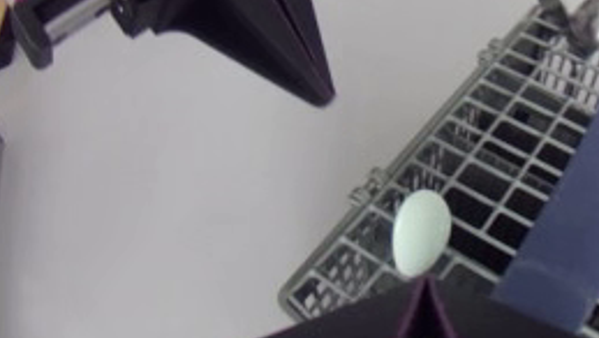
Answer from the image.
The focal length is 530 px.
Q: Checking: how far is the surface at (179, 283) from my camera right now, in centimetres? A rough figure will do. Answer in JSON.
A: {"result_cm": 32}
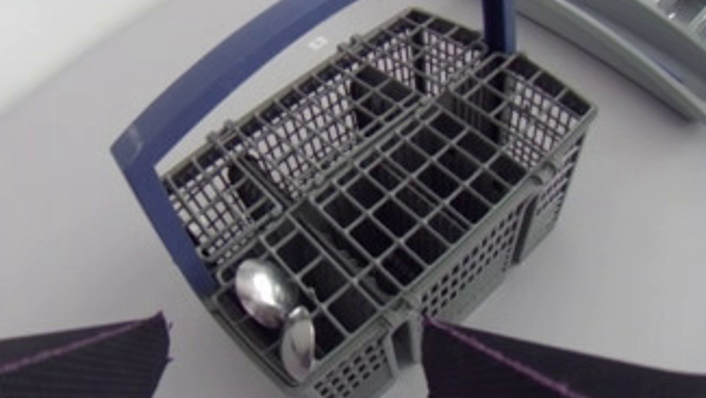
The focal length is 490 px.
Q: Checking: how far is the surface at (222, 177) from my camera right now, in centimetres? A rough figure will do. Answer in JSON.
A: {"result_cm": 26}
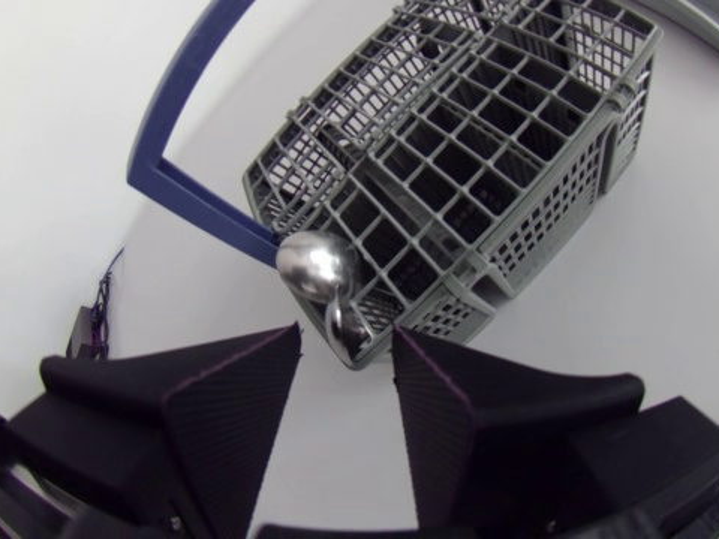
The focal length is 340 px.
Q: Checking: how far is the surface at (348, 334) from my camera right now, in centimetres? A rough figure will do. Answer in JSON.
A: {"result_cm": 13}
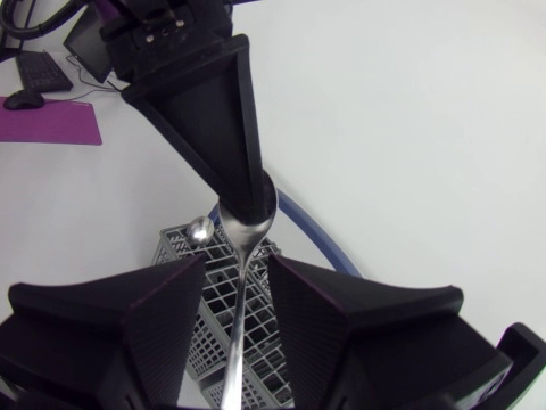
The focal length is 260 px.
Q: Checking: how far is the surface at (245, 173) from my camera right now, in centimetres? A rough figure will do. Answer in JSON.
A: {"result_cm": 11}
